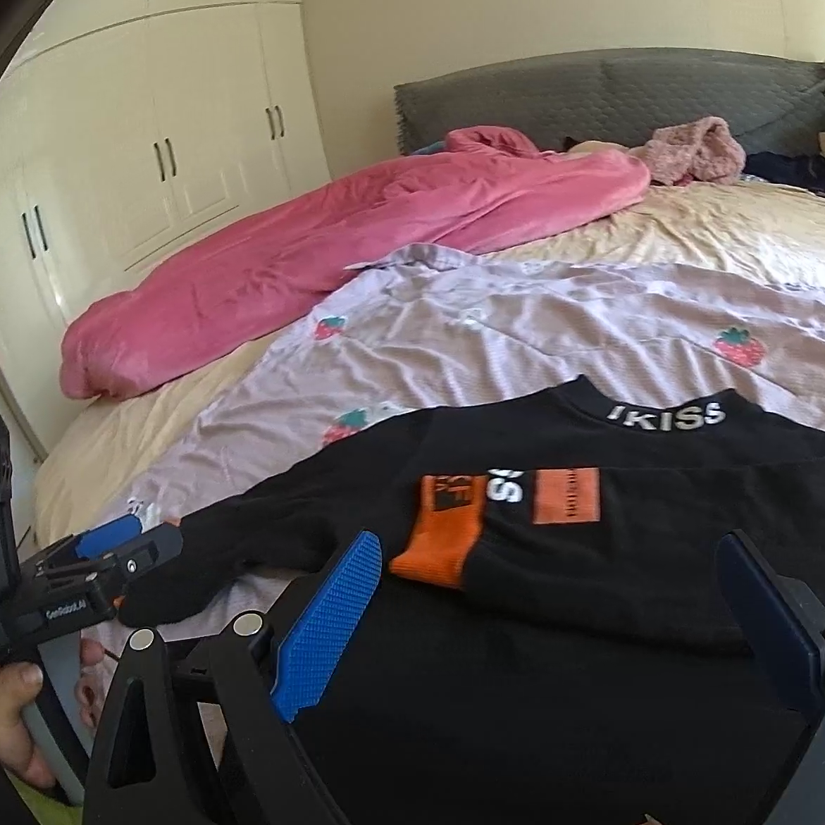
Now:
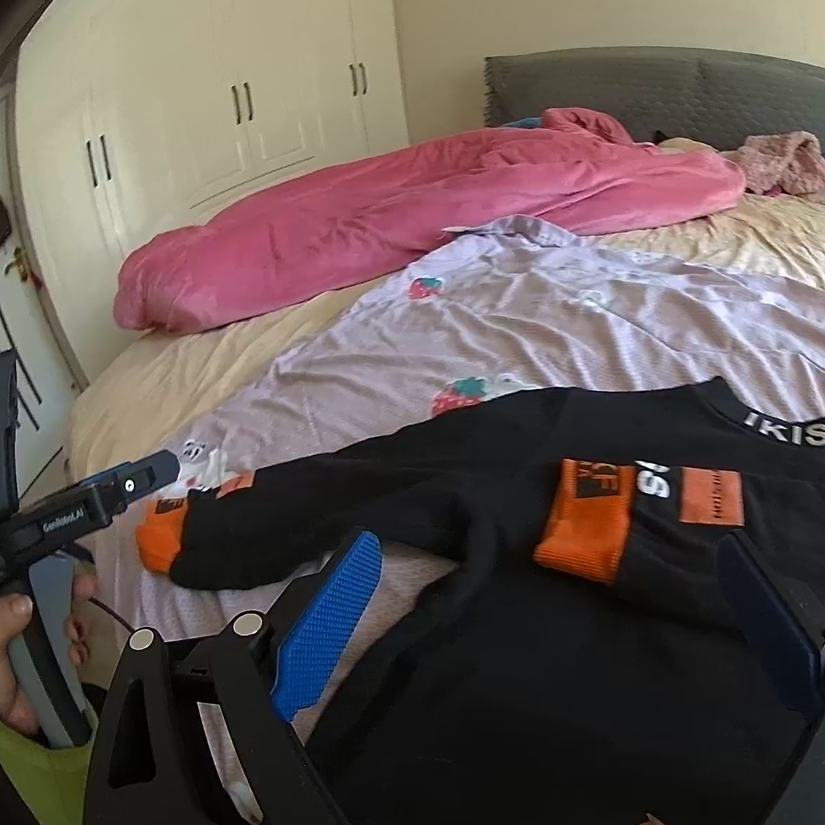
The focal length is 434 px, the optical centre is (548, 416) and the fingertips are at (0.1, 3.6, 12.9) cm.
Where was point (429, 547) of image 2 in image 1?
[308, 568]
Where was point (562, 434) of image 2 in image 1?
[426, 452]
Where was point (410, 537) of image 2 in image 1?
[289, 561]
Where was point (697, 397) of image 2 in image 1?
[558, 398]
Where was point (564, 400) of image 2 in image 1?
[430, 420]
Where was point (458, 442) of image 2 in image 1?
[330, 471]
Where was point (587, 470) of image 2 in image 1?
[444, 483]
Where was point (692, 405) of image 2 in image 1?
[553, 407]
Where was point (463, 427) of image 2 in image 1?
[337, 457]
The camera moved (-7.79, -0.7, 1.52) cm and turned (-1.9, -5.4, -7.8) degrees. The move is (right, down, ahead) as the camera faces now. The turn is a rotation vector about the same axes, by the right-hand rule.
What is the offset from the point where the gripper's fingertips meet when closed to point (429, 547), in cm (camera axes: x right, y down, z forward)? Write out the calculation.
Same point in image 1: (308, 568)
Lens distortion: too large to triangulate
Depth ≈ 25.2 cm
Right of the camera ≈ -7.3 cm
Down from the camera ≈ 8.1 cm
Offset = (right, down, depth) − fingertips = (-7.3, 8.1, 25.2) − (0.1, 3.6, 12.9) = (-7.4, 4.5, 12.3) cm
Between the fingers? no
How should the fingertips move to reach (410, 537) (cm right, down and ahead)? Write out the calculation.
Same point in image 1: (289, 561)
Lens distortion: too large to triangulate
Depth ≈ 24.9 cm
Right of the camera ≈ -8.4 cm
Down from the camera ≈ 7.4 cm
Offset = (right, down, depth) − fingertips = (-8.4, 7.4, 24.9) − (0.1, 3.6, 12.9) = (-8.5, 3.8, 12.0) cm
Between the fingers? no
